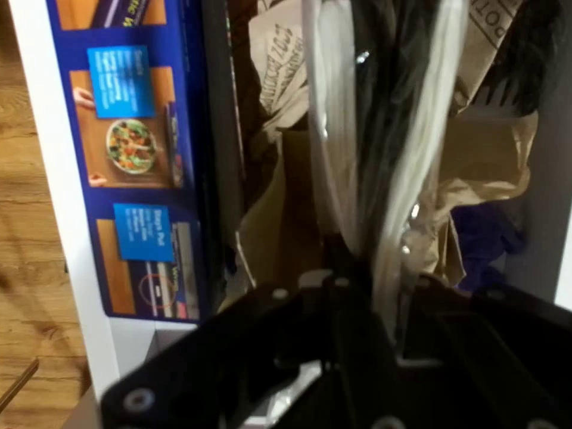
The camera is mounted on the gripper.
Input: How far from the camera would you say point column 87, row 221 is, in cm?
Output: 20.0
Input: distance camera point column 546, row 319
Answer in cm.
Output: 11.0
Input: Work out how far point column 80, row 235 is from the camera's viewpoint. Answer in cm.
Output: 20.5
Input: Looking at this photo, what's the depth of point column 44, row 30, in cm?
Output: 17.5
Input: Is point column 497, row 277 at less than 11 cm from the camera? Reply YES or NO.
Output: NO.
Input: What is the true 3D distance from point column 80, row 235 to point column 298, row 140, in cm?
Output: 11.2
